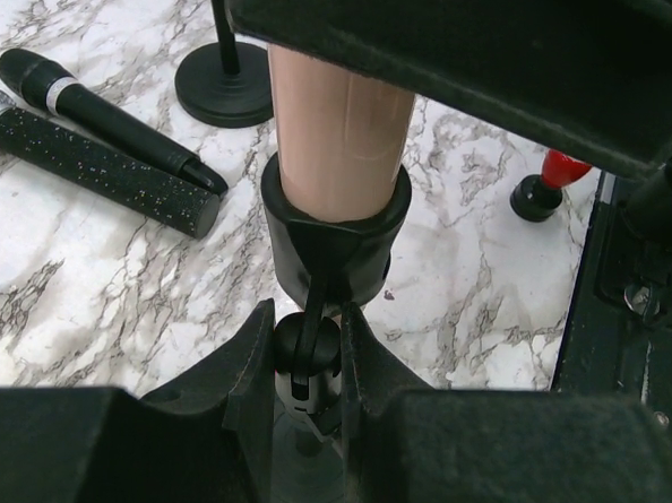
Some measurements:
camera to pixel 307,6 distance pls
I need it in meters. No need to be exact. I'd say 0.06 meters.
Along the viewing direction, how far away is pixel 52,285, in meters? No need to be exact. Depth: 0.33 meters.
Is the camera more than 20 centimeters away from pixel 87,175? yes
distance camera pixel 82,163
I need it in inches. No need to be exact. That's 14 inches.
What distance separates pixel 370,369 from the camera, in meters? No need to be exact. Its depth is about 0.09 meters.
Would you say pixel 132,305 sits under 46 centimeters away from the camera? yes
